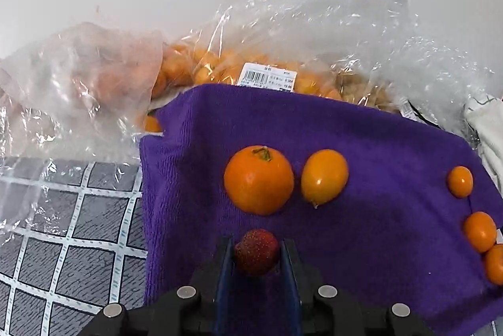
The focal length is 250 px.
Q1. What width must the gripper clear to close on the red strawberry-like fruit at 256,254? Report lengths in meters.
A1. 0.020 m

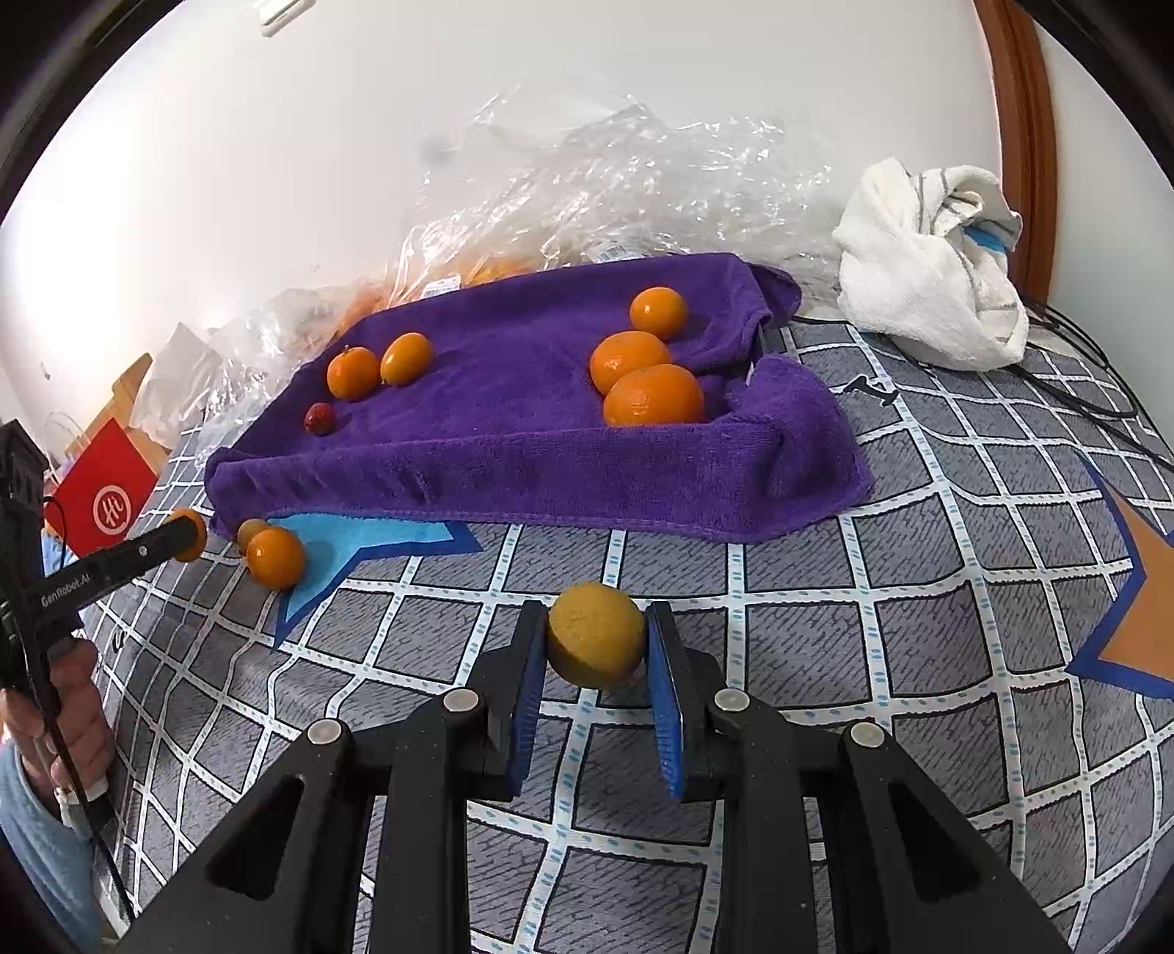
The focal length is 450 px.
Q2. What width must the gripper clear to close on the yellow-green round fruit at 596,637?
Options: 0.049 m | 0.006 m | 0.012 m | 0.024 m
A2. 0.024 m

